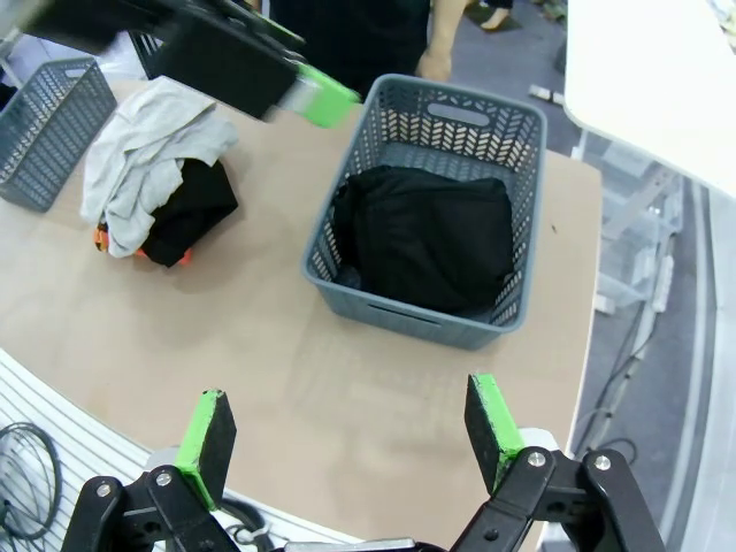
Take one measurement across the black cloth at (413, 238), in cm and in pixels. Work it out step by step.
Real size ≈ 19.4 cm
Opposite edges: (335, 229), (512, 250)
Size in pixels = √((512 - 335)² + (250 - 229)²) = 178 px
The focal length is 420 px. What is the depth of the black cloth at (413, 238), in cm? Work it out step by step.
Depth = focal length × real size / size in pixels = 420 × 19.4 / 178 = 45.8 cm
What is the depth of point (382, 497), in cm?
43.3
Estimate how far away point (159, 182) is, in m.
0.471
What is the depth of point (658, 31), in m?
0.777
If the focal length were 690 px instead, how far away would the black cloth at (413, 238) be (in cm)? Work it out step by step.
Depth = focal length × real size / size in pixels = 690 × 19.4 / 178 = 75.2 cm
